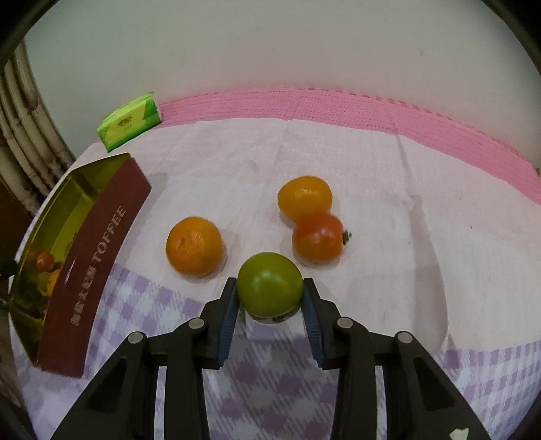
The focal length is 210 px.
Q: Poking the green tissue pack so it drifts toward the orange tomato at 320,237: right or left side, as the camera sees it?
A: Left
Q: Would shoving the green tissue pack leftward bring it closer to the middle of the picture?
A: No
Q: If the cloth at 440,260 were dragged vertically to the bottom of the photo, would the bottom-left quarter contain it?
A: No
